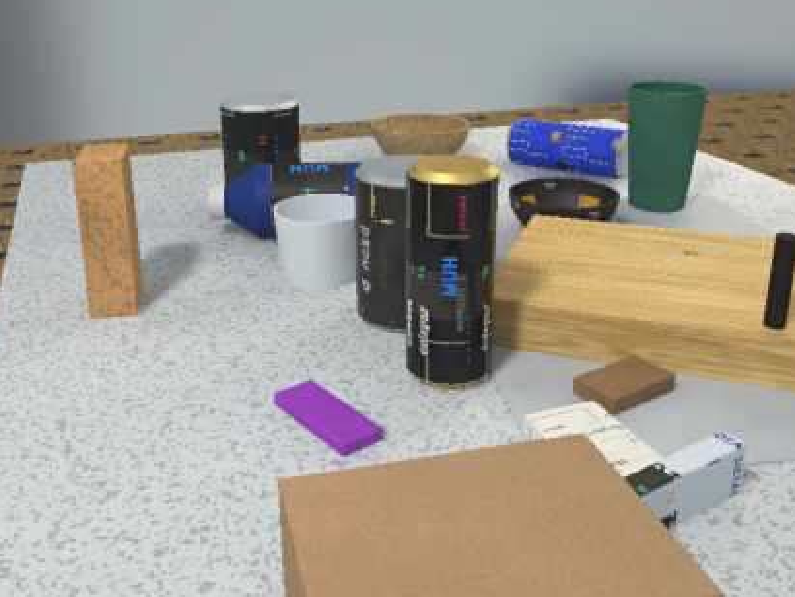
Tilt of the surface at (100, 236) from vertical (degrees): 0
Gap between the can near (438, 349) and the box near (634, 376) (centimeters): 5.1
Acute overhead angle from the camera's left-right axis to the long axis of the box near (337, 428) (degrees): 51
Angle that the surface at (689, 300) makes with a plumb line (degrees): 90
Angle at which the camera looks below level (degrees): 23
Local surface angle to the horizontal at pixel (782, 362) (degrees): 90
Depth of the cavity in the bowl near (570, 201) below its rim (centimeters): 3.3
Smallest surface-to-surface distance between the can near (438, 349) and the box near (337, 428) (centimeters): 5.3
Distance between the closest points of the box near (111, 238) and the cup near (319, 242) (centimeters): 10.3
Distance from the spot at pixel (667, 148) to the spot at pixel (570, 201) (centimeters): 10.4
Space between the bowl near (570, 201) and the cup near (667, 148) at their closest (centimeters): 6.1
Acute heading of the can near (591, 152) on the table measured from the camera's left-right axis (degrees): 31
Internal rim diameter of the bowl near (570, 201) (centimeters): 9.1
